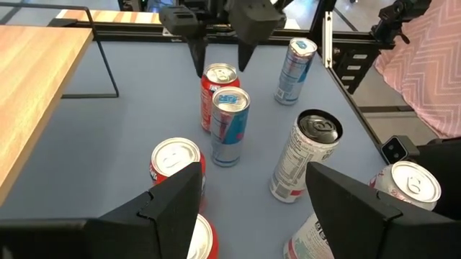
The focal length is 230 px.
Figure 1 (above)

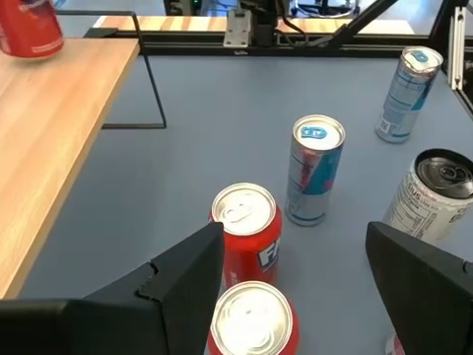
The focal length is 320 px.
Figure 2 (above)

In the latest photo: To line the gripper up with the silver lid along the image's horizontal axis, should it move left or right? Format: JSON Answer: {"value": "right"}
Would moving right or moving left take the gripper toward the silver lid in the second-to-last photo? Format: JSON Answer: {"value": "right"}
